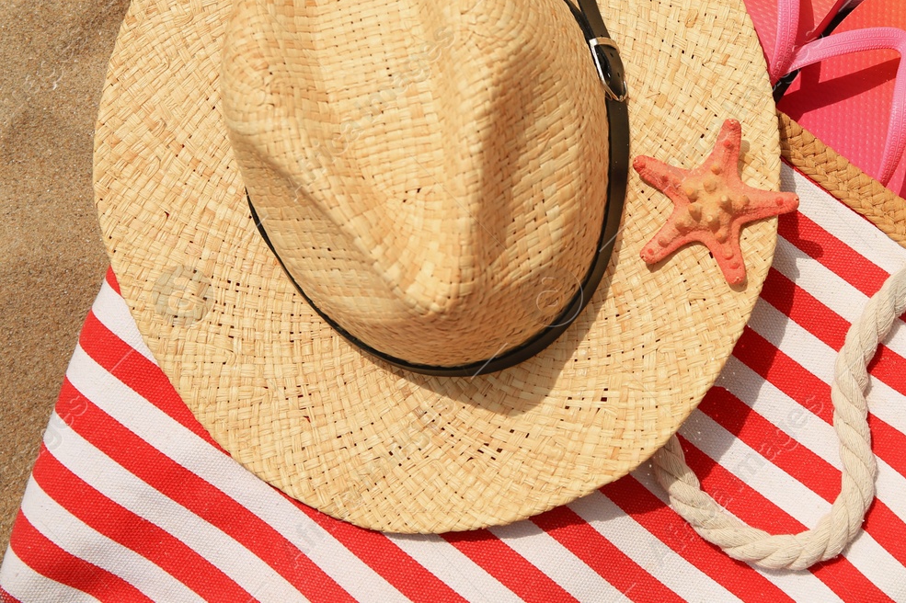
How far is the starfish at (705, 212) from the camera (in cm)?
144.5
